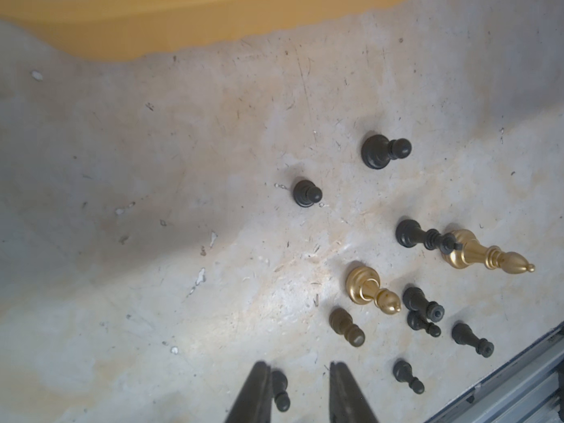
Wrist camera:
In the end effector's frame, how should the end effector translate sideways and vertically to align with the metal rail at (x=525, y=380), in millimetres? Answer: The in-plane displacement from the gripper axis to the metal rail at (x=525, y=380) amounts to 233 mm right and 171 mm down.
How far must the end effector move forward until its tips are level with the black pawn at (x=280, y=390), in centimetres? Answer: Approximately 4.5 cm.
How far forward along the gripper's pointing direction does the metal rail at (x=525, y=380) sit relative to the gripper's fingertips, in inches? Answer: 4.3 in forward.
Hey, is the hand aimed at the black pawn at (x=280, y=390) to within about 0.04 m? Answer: No
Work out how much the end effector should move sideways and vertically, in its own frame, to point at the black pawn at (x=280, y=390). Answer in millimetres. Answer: It's 7 mm left and 83 mm down in the gripper's frame.
